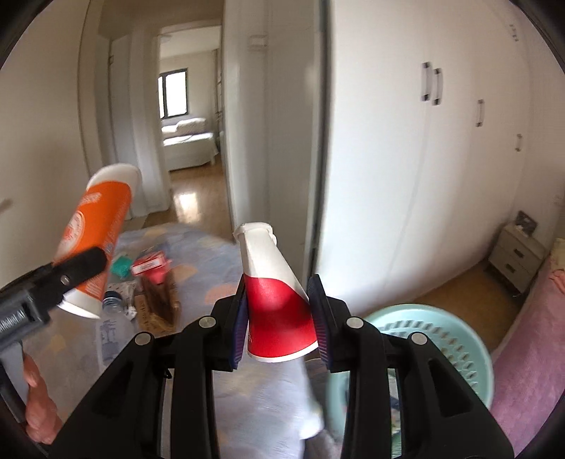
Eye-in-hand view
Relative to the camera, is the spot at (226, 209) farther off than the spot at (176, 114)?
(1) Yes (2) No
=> (2)
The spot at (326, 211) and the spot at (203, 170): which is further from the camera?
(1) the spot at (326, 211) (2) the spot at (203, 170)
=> (2)
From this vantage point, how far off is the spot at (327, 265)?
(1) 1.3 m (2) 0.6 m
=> (2)
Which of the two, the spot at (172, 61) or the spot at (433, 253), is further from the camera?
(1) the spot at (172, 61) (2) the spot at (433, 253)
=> (1)
